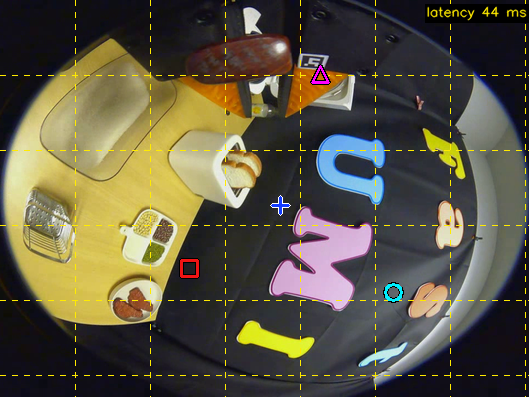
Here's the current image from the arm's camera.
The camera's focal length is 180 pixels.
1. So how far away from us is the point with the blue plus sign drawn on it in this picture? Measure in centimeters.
That's 62.9 centimeters.
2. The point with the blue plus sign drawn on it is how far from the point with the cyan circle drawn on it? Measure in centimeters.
The distance is about 61.2 centimeters.
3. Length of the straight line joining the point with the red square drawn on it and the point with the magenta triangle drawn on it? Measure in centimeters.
My estimate is 73.1 centimeters.
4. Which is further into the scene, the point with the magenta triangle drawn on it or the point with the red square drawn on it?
Looks like the point with the red square drawn on it.
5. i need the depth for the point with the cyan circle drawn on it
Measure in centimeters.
Maybe 44.1 centimeters.
